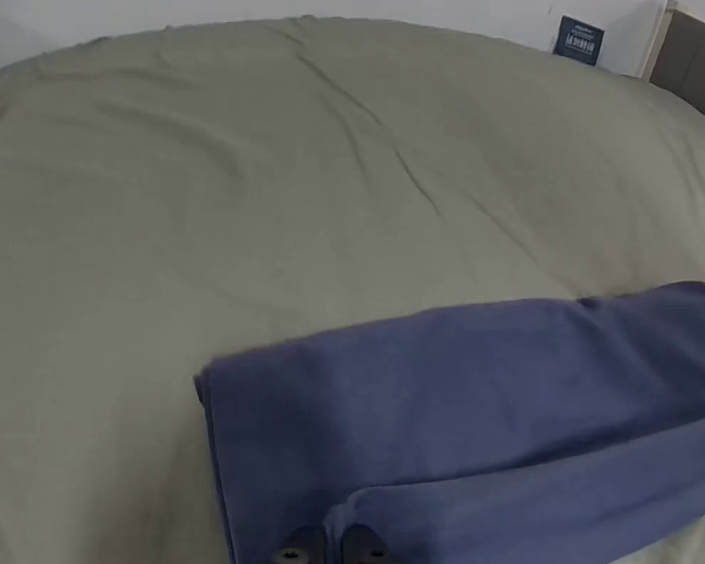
> Has the point at (167,174) got more than 10 cm of space between it and the camera?
Yes.
> What's nearer the camera in this picture, the point at (460,249) or the point at (74,479)? Answer in a sentence.
Looking at the point at (460,249) and the point at (74,479), what sits nearer the lens is the point at (74,479).
> So how far is the point at (460,249) from the point at (167,174)? Reply in plain English.
Straight-line distance, the point at (460,249) to the point at (167,174): 21.7 cm.
